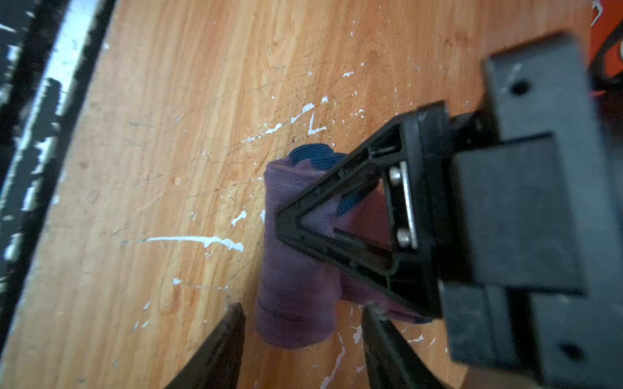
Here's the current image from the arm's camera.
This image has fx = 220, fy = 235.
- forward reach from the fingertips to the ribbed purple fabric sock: 2 cm.
